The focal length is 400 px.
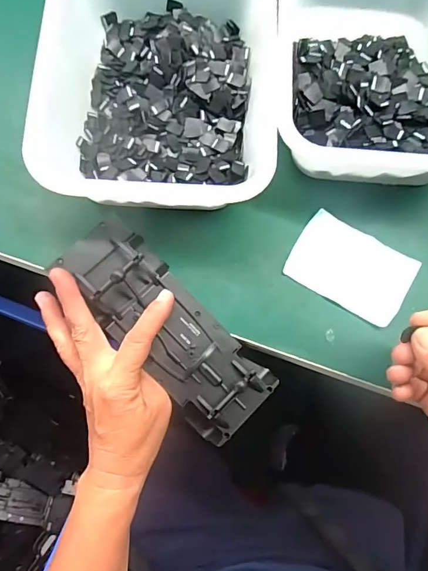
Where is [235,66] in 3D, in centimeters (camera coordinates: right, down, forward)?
(1.9, -19.3, 37.8)

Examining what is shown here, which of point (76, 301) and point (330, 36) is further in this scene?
point (330, 36)

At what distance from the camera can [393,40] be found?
0.424 meters

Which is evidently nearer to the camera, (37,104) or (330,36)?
(37,104)

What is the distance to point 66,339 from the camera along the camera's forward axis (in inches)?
12.23

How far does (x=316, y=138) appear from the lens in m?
0.376

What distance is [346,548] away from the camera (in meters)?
0.380

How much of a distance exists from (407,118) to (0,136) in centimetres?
36.7

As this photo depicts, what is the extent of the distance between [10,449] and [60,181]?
613 mm

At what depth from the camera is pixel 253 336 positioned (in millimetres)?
338

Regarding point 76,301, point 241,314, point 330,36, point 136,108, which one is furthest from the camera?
point 330,36

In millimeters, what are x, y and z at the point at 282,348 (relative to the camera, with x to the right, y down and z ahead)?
(58, 54, 335)

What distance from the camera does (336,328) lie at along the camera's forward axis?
1.093 ft

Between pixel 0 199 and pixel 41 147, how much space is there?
0.243ft

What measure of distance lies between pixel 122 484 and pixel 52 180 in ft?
0.767

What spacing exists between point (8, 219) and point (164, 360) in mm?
182

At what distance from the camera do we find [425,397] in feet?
0.975

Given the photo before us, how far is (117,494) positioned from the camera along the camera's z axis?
28.1cm

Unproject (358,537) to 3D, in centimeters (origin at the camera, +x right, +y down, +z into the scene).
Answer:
(15.1, 26.4, 39.4)

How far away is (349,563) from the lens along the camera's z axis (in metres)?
0.363

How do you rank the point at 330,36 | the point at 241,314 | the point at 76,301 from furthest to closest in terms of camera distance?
the point at 330,36 > the point at 241,314 > the point at 76,301

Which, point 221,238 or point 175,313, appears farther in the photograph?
point 221,238

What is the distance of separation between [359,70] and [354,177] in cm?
11.3
